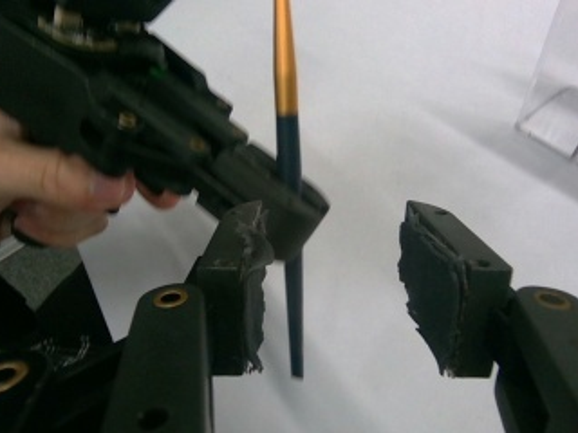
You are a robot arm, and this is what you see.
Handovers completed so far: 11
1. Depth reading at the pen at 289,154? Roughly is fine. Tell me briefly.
5 inches from the camera.
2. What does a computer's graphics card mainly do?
It mainly processes and renders images for the display.
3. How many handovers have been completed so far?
So far, 11 handovers have been completed.
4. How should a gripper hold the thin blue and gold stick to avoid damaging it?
Gently, with light pressure
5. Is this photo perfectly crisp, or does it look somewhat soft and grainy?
It looks somewhat soft and grainy.
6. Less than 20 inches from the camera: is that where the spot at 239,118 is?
Yes
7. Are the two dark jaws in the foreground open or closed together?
They are open, with a gap between them.
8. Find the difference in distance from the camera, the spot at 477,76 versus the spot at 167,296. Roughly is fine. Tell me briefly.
9 inches behind.
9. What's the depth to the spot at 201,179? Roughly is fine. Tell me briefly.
The depth is 5 inches.
